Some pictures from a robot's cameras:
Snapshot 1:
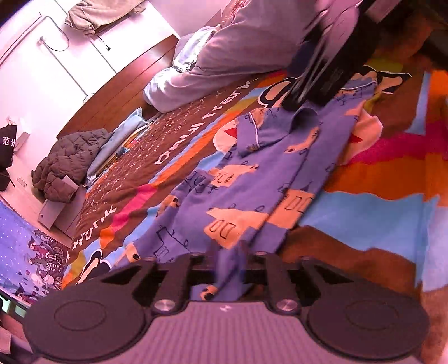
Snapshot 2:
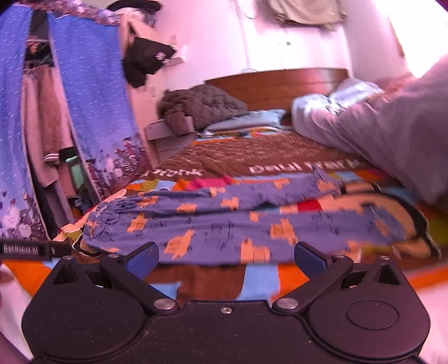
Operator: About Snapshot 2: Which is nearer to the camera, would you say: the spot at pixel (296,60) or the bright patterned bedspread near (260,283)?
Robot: the bright patterned bedspread near (260,283)
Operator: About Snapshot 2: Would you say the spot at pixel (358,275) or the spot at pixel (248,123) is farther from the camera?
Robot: the spot at pixel (248,123)
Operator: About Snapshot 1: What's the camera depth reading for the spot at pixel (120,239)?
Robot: 0.381 metres
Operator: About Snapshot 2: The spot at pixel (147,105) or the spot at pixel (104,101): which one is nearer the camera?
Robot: the spot at pixel (104,101)
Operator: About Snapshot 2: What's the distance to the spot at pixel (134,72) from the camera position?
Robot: 1.307 metres
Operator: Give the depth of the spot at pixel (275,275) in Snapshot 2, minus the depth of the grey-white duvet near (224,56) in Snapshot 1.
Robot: -0.340 metres
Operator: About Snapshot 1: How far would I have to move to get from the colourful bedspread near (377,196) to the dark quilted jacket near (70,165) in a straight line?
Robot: 1.580 metres
